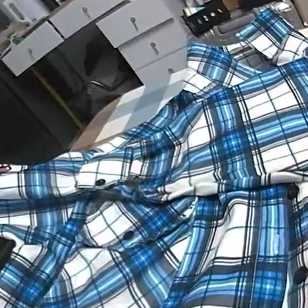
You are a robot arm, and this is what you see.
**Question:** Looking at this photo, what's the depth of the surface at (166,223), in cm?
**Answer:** Approximately 28 cm.

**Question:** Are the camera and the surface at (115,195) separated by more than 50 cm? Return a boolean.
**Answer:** False

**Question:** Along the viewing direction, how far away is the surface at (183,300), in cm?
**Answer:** Approximately 20 cm.

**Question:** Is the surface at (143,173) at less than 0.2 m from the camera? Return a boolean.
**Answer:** False

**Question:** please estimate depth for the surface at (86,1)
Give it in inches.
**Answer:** Approximately 54 in.

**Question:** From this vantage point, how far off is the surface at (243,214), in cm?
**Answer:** Approximately 22 cm.

